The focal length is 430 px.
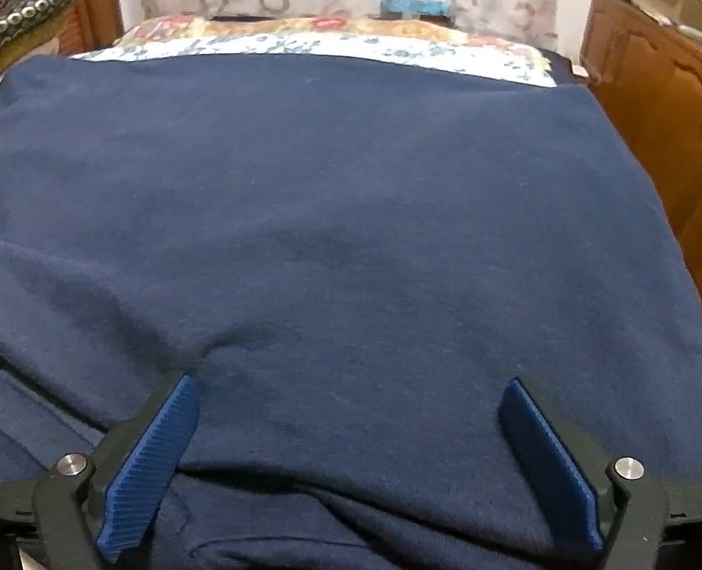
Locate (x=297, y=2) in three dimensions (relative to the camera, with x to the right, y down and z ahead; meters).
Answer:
(-0.264, -1.382, 1.748)

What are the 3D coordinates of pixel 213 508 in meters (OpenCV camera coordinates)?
(-0.033, 0.054, 0.088)

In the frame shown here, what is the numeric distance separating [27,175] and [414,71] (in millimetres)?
246

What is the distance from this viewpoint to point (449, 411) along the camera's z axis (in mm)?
105

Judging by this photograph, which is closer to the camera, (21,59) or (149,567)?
(149,567)

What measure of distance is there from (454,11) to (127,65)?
190.2 cm

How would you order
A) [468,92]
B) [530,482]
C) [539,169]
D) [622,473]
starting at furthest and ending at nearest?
[468,92] > [539,169] > [530,482] > [622,473]

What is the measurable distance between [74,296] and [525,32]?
2176mm

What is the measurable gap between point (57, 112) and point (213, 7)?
2101mm

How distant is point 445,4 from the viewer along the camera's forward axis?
5.366ft

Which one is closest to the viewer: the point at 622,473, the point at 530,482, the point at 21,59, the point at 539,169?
the point at 622,473

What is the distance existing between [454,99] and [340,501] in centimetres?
21.6

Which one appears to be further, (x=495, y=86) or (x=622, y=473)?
(x=495, y=86)

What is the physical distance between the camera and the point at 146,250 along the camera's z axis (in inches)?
5.67

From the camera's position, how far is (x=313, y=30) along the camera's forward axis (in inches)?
46.17

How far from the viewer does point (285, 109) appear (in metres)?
0.214

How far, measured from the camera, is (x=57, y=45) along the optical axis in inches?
14.30

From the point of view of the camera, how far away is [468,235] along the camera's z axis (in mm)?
145

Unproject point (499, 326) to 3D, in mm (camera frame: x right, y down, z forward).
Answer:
(44, 13, 121)

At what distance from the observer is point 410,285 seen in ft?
0.432

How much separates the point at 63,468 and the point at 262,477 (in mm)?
47

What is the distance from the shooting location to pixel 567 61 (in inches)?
46.94
